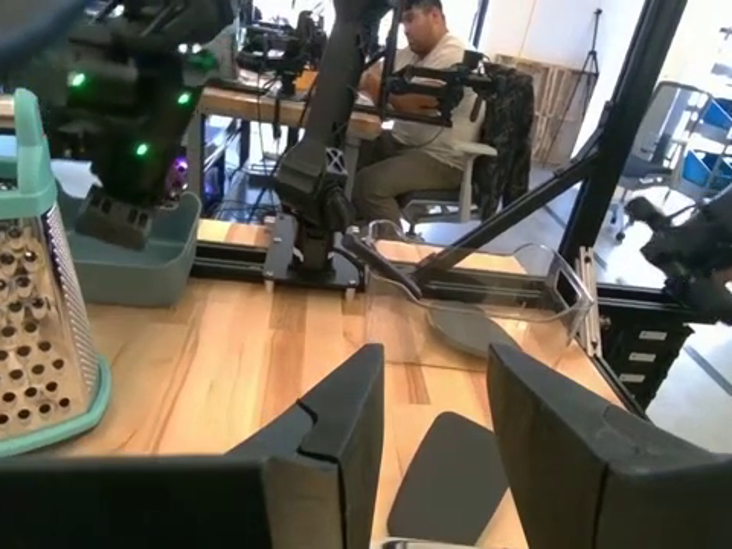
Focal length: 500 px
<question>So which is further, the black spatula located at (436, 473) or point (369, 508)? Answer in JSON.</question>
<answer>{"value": "black spatula located at (436, 473)"}</answer>
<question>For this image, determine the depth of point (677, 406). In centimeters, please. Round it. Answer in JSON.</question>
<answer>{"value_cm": 193}</answer>
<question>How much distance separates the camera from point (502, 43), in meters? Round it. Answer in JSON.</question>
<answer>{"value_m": 3.99}</answer>
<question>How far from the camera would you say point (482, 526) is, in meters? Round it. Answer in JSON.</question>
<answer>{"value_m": 0.37}</answer>
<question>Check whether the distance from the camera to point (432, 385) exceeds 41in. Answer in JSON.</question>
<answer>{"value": false}</answer>
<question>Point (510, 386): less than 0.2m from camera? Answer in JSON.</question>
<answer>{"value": true}</answer>
